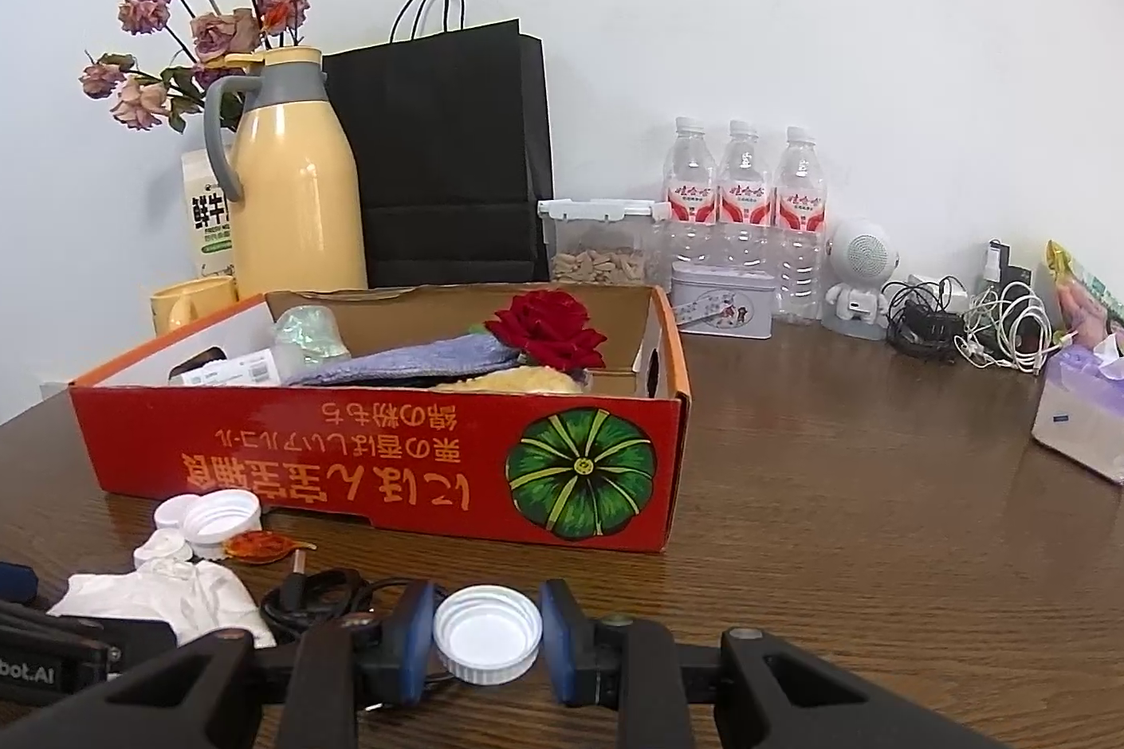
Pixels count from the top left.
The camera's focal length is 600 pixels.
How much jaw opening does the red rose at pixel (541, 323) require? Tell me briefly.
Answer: Something like 56 millimeters.
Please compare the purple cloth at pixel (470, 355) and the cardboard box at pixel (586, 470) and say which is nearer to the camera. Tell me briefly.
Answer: Going with the cardboard box.
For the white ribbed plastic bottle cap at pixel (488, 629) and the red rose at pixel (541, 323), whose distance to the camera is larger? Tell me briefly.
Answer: The red rose is the more distant one.
